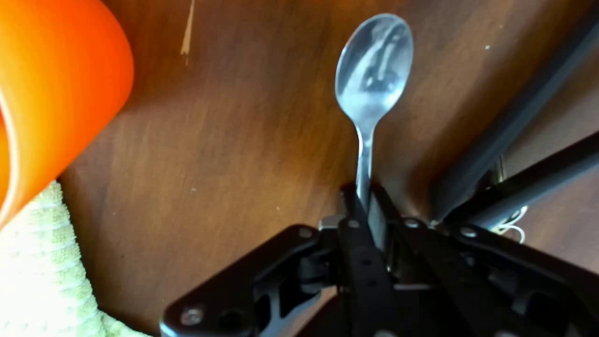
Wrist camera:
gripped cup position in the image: gripped cup not found
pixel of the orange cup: 70,75
